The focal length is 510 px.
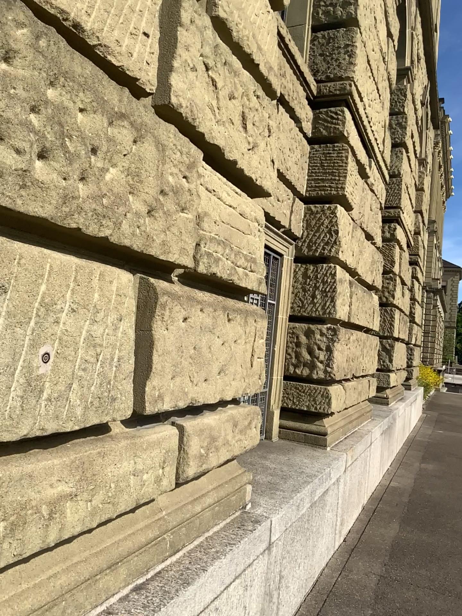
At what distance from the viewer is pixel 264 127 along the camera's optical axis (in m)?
2.54

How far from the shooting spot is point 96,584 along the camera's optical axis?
1460mm

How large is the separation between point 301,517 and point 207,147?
2.12 metres

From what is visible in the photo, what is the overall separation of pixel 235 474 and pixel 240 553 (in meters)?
0.40

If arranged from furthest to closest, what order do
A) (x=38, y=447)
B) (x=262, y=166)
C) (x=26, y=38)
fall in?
(x=262, y=166) > (x=38, y=447) > (x=26, y=38)

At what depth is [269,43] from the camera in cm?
262

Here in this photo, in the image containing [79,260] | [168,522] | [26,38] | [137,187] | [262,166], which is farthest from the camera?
[262,166]

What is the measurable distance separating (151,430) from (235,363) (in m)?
0.66

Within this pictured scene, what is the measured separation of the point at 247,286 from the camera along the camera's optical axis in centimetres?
241

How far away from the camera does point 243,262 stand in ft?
7.65

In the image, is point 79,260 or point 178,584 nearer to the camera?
point 79,260

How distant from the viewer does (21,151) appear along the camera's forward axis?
3.68 ft

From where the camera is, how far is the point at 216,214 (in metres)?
2.10

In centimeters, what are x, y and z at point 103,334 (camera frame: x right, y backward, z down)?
(-35, -144, 9)

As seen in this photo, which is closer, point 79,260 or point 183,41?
point 79,260

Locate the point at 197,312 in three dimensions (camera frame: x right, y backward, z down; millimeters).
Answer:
(-123, -1926, 43)

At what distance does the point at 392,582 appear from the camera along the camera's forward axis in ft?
11.4

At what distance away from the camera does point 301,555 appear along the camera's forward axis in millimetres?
2986

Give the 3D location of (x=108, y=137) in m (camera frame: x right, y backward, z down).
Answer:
(-0.33, -1.39, -0.45)

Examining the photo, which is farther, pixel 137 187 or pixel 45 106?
pixel 137 187

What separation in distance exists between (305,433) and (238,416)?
6.42 feet

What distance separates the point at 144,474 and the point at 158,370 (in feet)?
1.07

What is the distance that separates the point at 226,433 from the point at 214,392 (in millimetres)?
327
